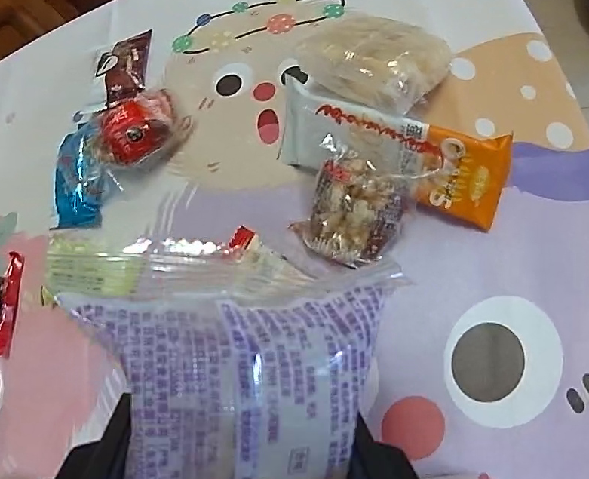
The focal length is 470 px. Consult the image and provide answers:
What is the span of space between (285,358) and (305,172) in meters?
0.18

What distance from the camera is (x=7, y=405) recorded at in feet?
0.89

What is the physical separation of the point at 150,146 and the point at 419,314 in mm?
183

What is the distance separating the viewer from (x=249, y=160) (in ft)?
0.91

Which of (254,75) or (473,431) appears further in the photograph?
(254,75)

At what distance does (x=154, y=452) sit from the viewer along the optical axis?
0.09m

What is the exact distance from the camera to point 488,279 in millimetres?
226

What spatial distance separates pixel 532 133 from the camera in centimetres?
24.1

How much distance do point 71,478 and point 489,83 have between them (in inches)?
11.19

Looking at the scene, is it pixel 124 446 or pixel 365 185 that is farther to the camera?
pixel 365 185

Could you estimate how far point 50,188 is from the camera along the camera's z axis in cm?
31.1

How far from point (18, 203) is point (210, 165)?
0.549ft

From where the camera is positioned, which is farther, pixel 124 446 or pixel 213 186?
pixel 213 186

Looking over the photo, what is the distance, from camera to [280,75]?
28.9cm

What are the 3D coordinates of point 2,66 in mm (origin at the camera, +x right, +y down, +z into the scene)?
(-288, -186, 378)

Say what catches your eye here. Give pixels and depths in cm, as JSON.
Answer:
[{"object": "orange packet", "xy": [461, 177], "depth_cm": 21.5}]

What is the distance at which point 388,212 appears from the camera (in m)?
0.22

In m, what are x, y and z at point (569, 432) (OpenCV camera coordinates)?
(0.147, 0.094, 0.193)
